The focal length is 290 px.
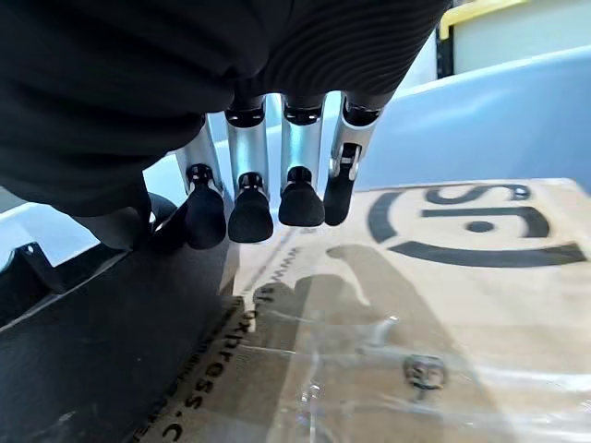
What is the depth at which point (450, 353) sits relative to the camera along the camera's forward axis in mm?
99

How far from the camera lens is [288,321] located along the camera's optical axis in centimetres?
12.4

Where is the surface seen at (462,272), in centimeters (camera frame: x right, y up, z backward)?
(7.9, -1.6, -12.8)

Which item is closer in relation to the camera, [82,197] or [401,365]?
[82,197]

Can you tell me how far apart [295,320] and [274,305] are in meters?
0.014

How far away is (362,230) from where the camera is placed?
0.176 meters

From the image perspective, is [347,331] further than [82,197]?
Yes

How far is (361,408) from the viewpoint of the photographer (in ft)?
0.293

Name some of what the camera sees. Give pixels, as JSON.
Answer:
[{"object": "printed cardboard box", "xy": [415, 304]}]

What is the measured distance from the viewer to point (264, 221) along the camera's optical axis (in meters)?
0.107

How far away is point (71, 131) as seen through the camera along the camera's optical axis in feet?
0.167

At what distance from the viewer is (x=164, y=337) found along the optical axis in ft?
0.346

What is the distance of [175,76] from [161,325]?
0.275ft

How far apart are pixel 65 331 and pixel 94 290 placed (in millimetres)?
13

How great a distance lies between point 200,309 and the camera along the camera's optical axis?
0.121 metres

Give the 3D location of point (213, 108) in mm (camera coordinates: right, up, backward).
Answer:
(-14, 27, -61)

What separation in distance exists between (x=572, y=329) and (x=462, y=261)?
0.144 ft
